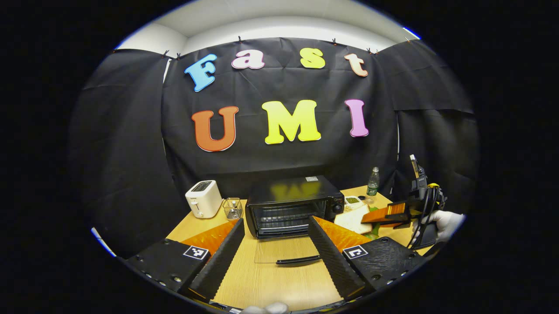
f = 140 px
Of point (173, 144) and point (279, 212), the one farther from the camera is point (173, 144).
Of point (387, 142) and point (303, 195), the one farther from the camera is point (387, 142).
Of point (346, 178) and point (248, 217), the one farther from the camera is point (346, 178).
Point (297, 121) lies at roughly 30 inches from the camera.
